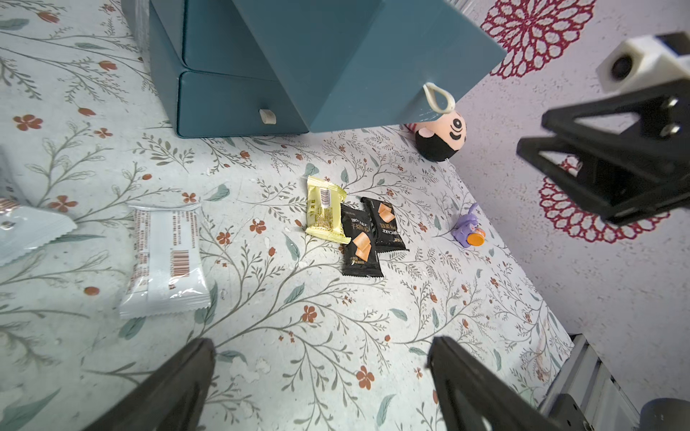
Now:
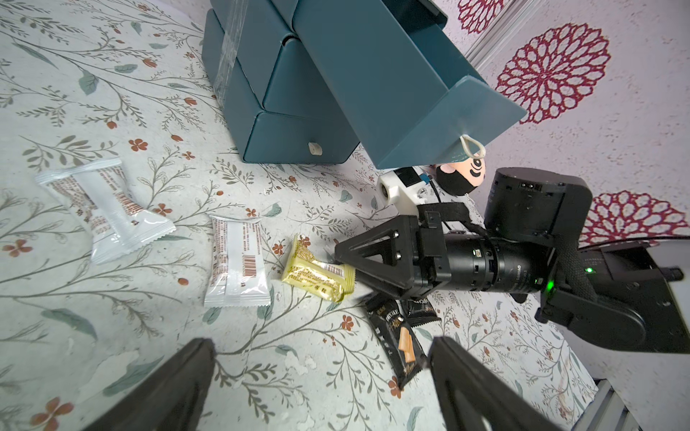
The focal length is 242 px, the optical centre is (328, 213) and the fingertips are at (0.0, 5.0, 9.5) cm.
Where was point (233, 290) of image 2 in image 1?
[158, 295]
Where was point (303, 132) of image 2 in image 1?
[248, 96]
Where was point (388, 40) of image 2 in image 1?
out of view
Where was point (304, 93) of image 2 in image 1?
[237, 44]
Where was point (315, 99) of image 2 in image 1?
[254, 52]
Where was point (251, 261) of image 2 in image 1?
[183, 257]
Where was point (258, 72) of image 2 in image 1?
[172, 17]
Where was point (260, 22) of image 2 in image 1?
out of view
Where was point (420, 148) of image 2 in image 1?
[369, 102]
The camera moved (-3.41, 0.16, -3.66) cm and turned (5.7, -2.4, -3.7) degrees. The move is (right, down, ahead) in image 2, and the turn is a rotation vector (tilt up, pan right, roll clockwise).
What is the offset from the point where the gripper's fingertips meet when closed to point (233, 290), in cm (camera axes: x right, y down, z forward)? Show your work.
In image 1: (158, 295)
Lens distortion: small
Corrected for the turn = (158, 295) rotated by (-5.7, 2.4, 3.7) degrees = (161, 309)
Parallax in x = 161 − 233 = -72 px
Pixels from centre = 161 − 328 = -167 px
Depth = (focal length × move right − pixels from centre × move ahead) ÷ parallax = (242 × (-3.41) − (-167) × (-3.66)) ÷ (-72) = (-825.22 − 611.22) ÷ (-72) = -1436.44 ÷ (-72) = 20.0 cm
Right of the camera ≈ -7.8 cm
Down from the camera ≈ 6.0 cm
Offset = (right, down, depth) − fingertips = (-7.8, 6.0, 20.0) − (0.0, 5.0, 9.5) = (-7.8, 1.0, 10.5) cm
If I closed now, would that point be between the fingertips? no
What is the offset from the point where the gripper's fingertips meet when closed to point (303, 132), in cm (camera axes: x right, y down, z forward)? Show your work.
In image 1: (248, 96)
Lens distortion: small
Corrected for the turn = (248, 96) rotated by (-5.7, 2.4, 3.7) degrees = (269, 121)
Parallax in x = 269 − 303 = -34 px
Pixels from centre = 269 − 328 = -59 px
Depth = (focal length × move right − pixels from centre × move ahead) ÷ parallax = (242 × (-3.41) − (-59) × (-3.66)) ÷ (-34) = (-825.22 − 215.94) ÷ (-34) = -1041.16 ÷ (-34) = 30.6 cm
Right of the camera ≈ -3.2 cm
Down from the camera ≈ -9.6 cm
Offset = (right, down, depth) − fingertips = (-3.2, -9.6, 30.6) − (0.0, 5.0, 9.5) = (-3.2, -14.6, 21.1) cm
If I closed now, would that point be between the fingertips? no
